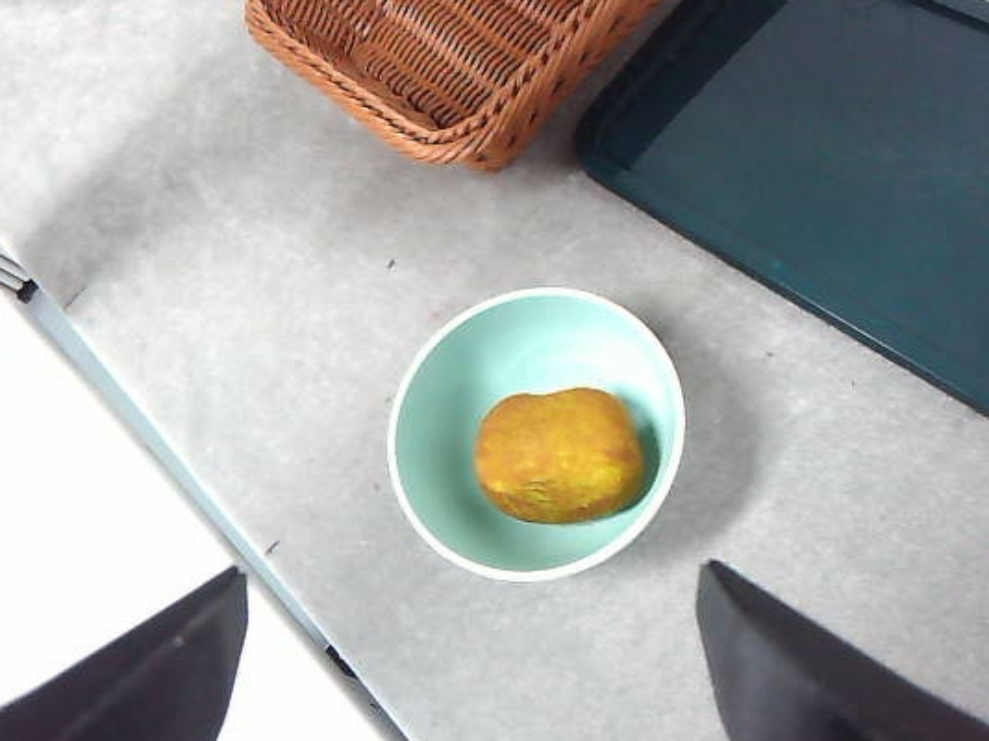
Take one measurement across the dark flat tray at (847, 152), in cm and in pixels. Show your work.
Actual size ≈ 16.6 cm
Opposite edges: (801, 307), (981, 2)
Size in the image = √((981 − 801)² + (307 − 2)²) = 354 px
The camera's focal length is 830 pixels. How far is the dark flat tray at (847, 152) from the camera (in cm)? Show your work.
Depth = focal length × actual size / size in the image = 830 × 16.6 / 354 = 38.9 cm
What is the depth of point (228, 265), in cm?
48.0
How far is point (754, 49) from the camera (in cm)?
41.1
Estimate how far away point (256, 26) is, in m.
0.449
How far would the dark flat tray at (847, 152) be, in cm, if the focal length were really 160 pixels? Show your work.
Depth = focal length × actual size / size in the image = 160 × 16.6 / 354 = 7.5 cm
